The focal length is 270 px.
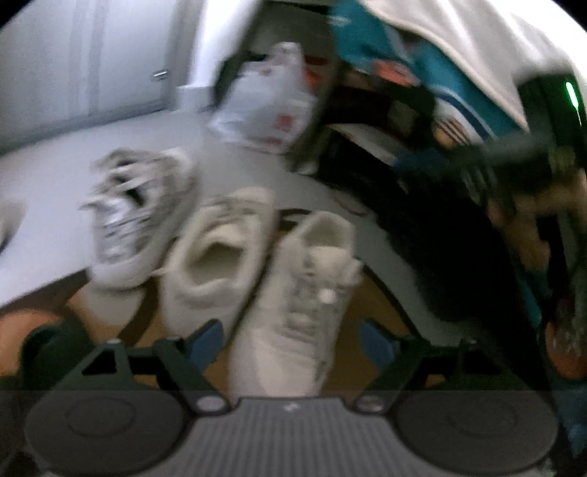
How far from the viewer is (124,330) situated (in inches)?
9.38

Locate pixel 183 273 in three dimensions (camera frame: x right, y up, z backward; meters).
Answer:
(-0.090, -0.015, -0.214)

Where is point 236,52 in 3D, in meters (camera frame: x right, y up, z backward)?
(-0.158, 0.581, -0.601)

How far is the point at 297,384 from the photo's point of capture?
202mm

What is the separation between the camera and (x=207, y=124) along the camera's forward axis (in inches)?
24.98

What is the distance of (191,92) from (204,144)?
0.823ft

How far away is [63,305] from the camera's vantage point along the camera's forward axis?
0.226 meters

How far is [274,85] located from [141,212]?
0.408 meters

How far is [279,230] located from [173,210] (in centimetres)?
16.2

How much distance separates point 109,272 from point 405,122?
931 mm

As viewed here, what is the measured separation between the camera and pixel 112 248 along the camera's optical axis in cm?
22.7

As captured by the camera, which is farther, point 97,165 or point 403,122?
point 403,122

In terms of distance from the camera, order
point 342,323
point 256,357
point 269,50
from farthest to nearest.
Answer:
1. point 269,50
2. point 342,323
3. point 256,357

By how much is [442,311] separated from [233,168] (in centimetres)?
46.6

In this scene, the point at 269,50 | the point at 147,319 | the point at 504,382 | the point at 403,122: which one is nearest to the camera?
the point at 504,382

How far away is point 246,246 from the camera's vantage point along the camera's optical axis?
0.839 feet

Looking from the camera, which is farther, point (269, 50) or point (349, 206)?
point (269, 50)

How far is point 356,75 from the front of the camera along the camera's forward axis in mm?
705

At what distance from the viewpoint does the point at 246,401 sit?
5.7 cm

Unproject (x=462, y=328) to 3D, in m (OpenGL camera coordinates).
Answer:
(0.288, -0.124, -0.379)

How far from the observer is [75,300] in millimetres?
237

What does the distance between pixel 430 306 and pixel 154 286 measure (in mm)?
405

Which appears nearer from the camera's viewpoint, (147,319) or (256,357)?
(256,357)
